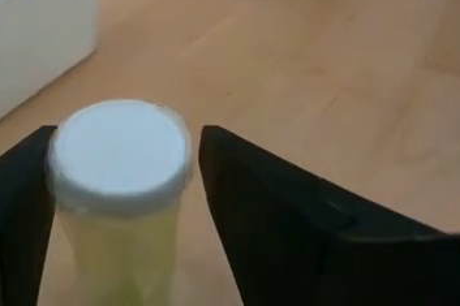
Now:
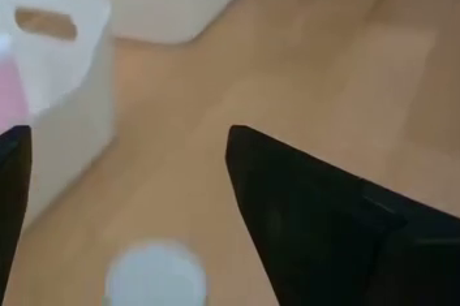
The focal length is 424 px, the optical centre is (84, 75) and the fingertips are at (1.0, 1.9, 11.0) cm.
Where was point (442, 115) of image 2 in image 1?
out of view
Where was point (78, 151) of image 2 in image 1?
[54, 51]
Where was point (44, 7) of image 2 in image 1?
out of view
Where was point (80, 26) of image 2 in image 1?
out of view
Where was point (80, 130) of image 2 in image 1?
[56, 25]
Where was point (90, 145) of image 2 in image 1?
[72, 49]
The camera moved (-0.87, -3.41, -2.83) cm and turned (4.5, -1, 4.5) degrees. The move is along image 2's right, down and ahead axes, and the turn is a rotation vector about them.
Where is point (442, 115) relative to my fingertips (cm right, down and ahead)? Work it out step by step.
In image 1: out of view, so can't triangulate
Estimated depth: about 22.5 cm
Right of the camera: about 19.3 cm
Down from the camera: about 2.1 cm
Offset = (right, down, depth) - fingertips = (19.3, 2.1, 22.5) - (1.0, 1.9, 11.0) = (18.3, 0.2, 11.5) cm
Would the fingertips close on that exact spot? no
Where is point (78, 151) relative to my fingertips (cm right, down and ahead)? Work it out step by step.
In image 1: (54, 51)
Lens distortion: small
With the camera's turn undone = (54, 51) rotated by (-4.5, 1, -4.5) degrees = (61, 86)
Disparity in y = 86 - 151 = -65 px
Pixels from centre = 86 - 75 = 11 px
Depth = (focal length * move down - pixels from centre * move ahead) / disparity = (424 * (-3.41) - 11 * (-2.83)) / (-65) = (-1445.84 - (-31.13)) / (-65) = -1414.71 / (-65) = 21.8 cm
Right of the camera = (x - centre x) * depth / focal length = (78 - 84) * 21.8 / 424 = -0.3 cm
Down from the camera = (y - centre y) * depth / focal length = (151 - 75) * 21.8 / 424 = 3.9 cm
Offset = (right, down, depth) - fingertips = (-0.3, 3.9, 21.8) - (1.0, 1.9, 11.0) = (-1.3, 2.0, 10.8) cm
Would the fingertips close on that exact spot? no
